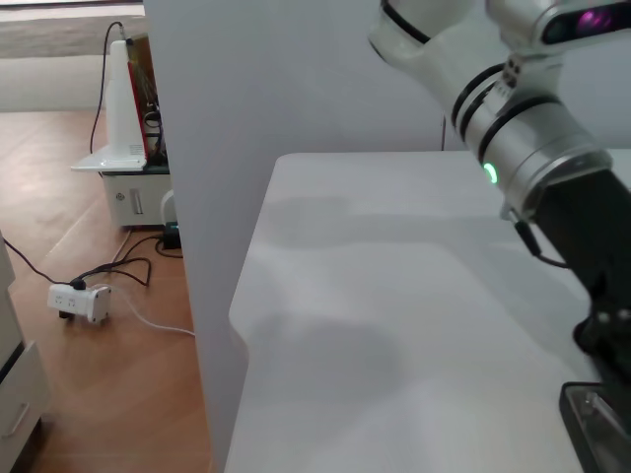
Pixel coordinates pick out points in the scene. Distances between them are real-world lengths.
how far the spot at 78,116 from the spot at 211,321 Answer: 258 centimeters
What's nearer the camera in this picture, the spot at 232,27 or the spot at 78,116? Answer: the spot at 232,27
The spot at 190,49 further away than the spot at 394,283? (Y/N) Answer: Y
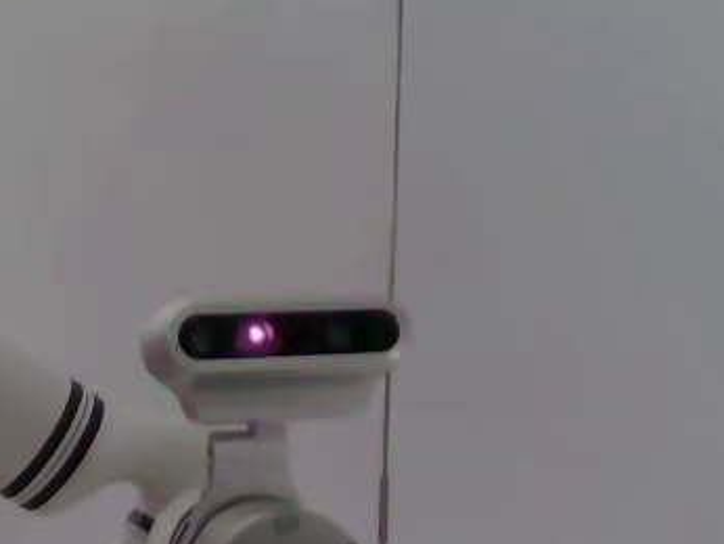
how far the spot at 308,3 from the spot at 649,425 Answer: 35 centimeters
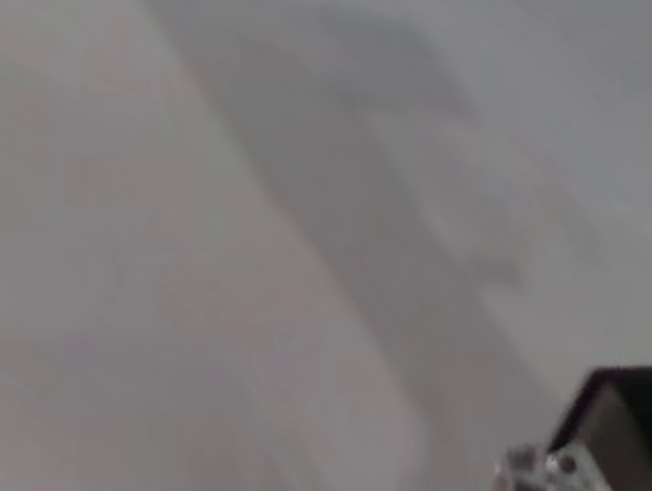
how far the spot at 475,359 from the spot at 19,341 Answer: 15 centimeters
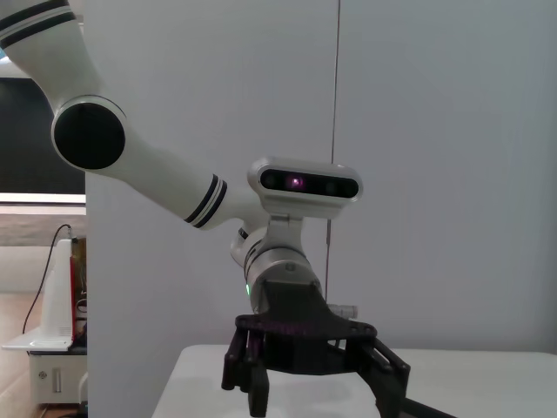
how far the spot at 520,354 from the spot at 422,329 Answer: 16 centimeters
